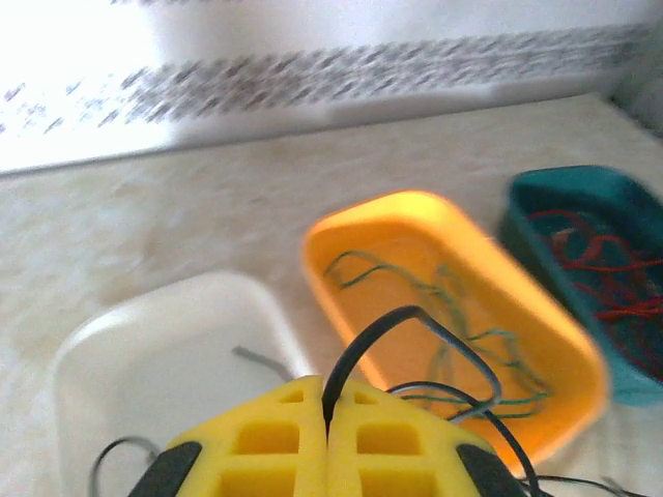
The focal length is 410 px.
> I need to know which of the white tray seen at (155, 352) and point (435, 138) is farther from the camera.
point (435, 138)
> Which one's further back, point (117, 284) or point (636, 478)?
point (117, 284)
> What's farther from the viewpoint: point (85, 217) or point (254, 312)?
point (85, 217)
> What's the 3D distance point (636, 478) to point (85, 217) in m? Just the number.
0.562
